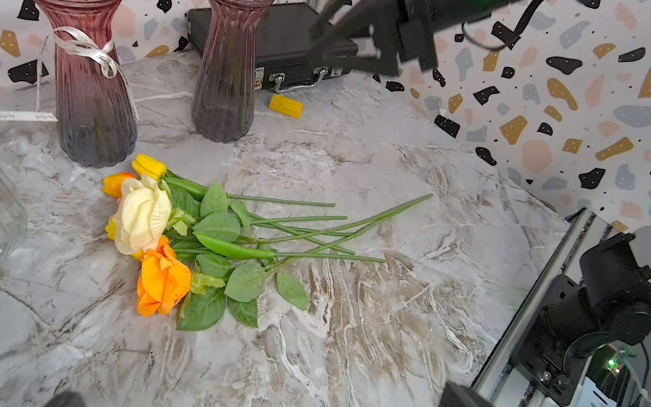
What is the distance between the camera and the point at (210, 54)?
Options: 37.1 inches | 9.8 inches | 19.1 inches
19.1 inches

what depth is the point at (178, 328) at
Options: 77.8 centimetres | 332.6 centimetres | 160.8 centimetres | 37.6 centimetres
37.6 centimetres

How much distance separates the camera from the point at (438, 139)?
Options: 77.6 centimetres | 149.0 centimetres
77.6 centimetres

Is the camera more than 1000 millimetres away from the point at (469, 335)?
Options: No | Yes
No

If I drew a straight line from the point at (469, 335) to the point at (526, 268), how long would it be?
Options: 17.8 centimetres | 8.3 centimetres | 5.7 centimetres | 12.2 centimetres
17.8 centimetres

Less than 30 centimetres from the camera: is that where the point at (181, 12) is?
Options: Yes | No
No

